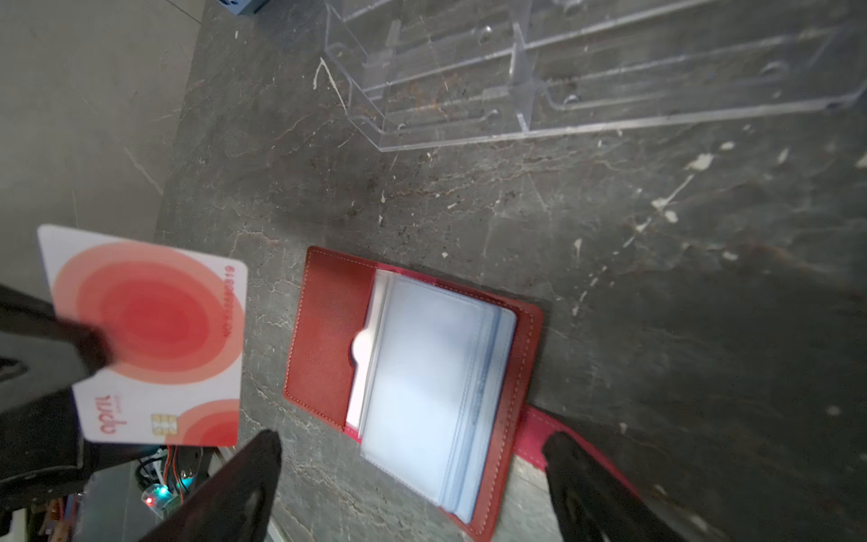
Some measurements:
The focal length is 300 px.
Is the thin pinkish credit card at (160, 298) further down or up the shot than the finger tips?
Up.
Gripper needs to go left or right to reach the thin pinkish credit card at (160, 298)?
Left.
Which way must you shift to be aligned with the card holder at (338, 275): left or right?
Left.
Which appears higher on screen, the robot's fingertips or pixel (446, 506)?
The robot's fingertips.
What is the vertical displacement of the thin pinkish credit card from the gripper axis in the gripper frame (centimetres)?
Up 3 centimetres.
